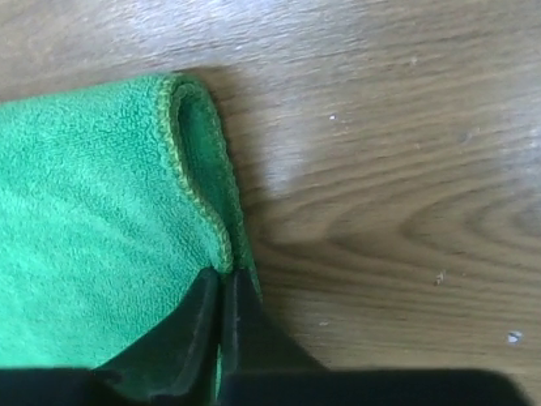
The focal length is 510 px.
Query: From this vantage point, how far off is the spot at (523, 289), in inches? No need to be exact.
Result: Around 5 inches
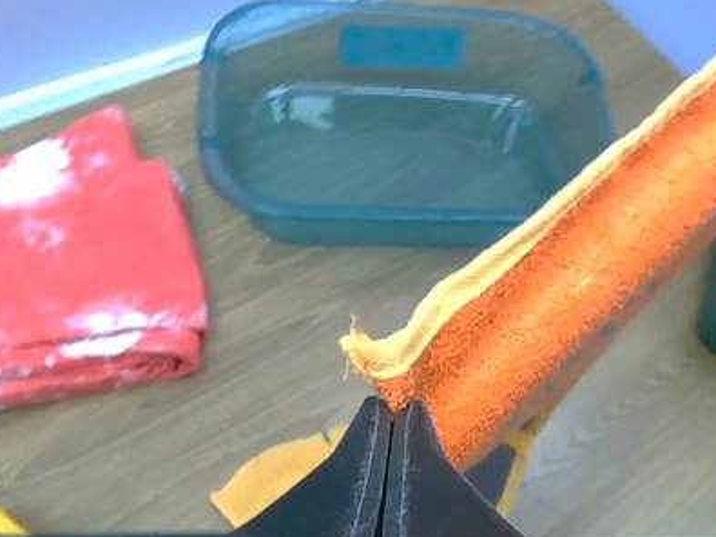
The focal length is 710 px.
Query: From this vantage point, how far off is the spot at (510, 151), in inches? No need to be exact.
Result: Around 29 inches
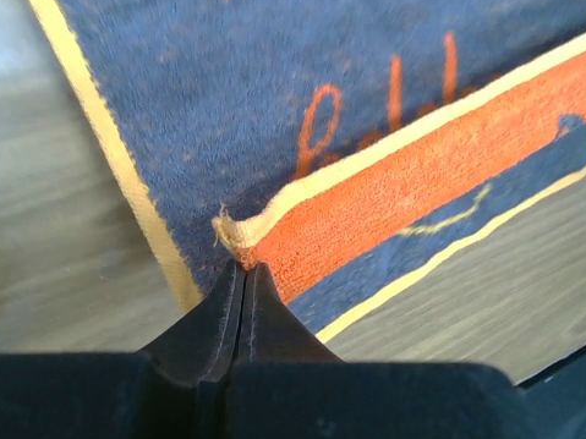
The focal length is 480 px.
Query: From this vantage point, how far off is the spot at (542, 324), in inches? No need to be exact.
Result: Around 12 inches
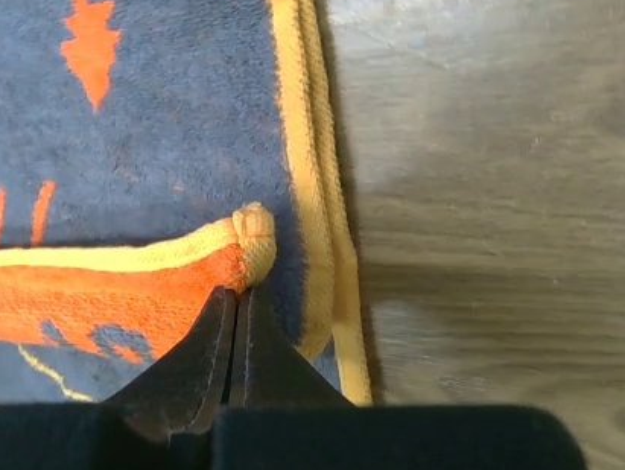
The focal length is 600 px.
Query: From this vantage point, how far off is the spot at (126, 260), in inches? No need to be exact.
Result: Around 7 inches
